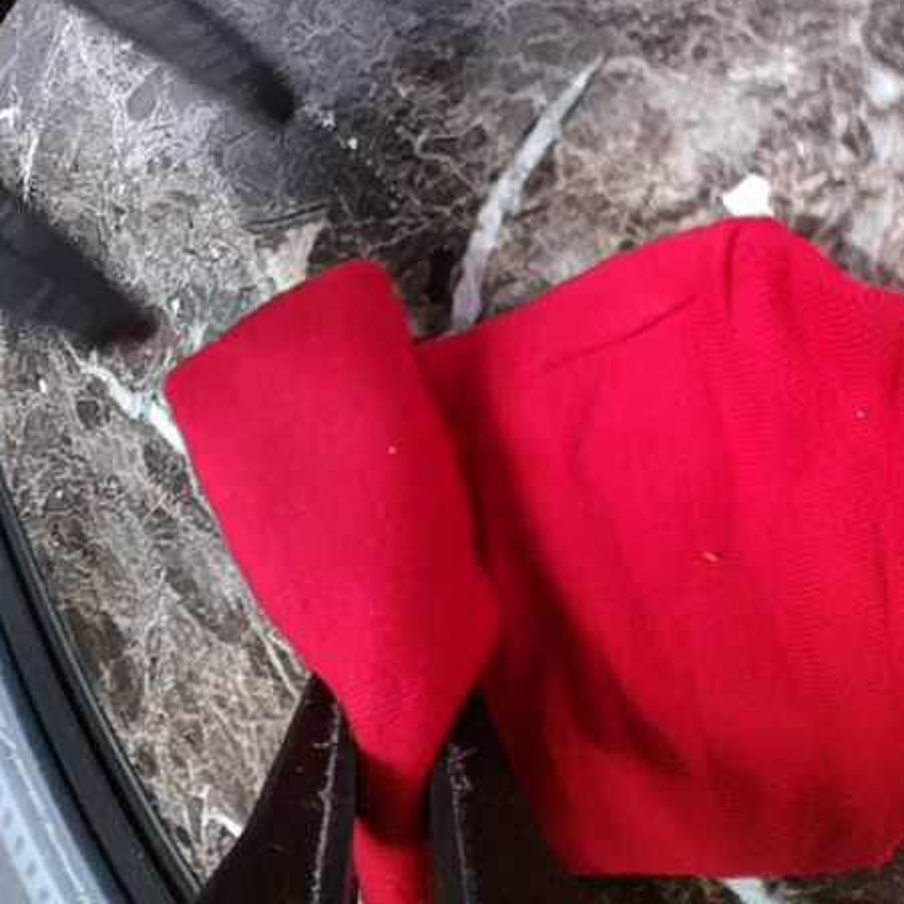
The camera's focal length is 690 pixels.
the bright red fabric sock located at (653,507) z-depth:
7.2 cm
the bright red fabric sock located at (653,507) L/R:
right
